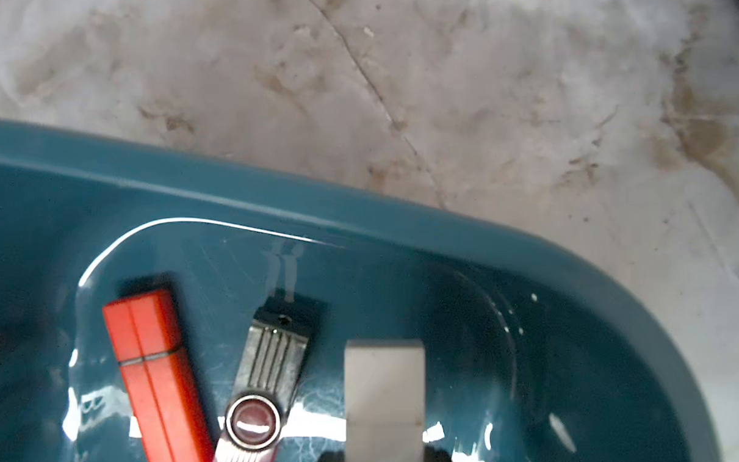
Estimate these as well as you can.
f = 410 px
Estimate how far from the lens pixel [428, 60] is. Approximately 11.9 cm
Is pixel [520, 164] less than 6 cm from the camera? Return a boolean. False
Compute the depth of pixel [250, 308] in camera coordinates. Approximately 12.4 cm
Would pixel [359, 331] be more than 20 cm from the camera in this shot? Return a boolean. False
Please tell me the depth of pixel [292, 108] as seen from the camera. Approximately 12.1 cm
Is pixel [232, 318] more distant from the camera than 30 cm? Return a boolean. False
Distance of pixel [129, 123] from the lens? Approximately 12.3 cm
